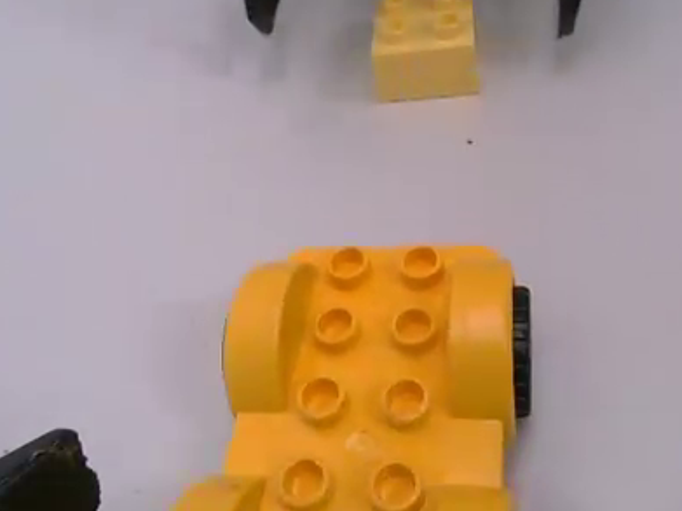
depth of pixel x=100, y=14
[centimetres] 30.2 centimetres
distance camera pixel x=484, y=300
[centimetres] 12.5 centimetres
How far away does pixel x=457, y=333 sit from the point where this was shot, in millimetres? 123 millimetres
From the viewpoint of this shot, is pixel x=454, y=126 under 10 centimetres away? No
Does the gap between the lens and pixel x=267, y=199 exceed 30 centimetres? No
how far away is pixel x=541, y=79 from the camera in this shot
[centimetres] 21.5 centimetres
